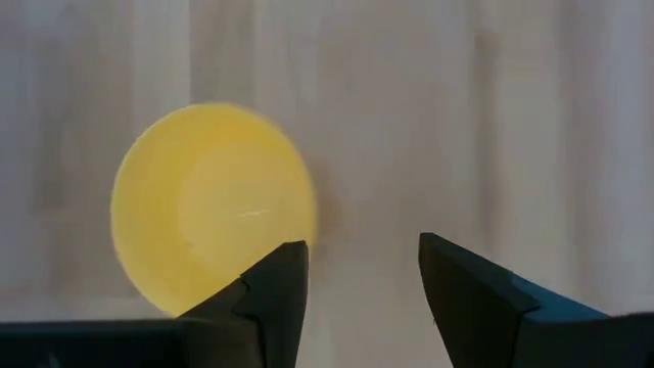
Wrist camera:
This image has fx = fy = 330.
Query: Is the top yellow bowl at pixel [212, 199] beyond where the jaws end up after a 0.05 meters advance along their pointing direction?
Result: yes
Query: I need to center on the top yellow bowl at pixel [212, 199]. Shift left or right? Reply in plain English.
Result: The top yellow bowl at pixel [212, 199] is positioned to the gripper's left.
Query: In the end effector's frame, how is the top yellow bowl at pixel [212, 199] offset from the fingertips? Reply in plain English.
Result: In the gripper's own frame, the offset from the fingertips to the top yellow bowl at pixel [212, 199] is 0.092 meters to the left, 0.031 meters down and 0.115 meters forward.
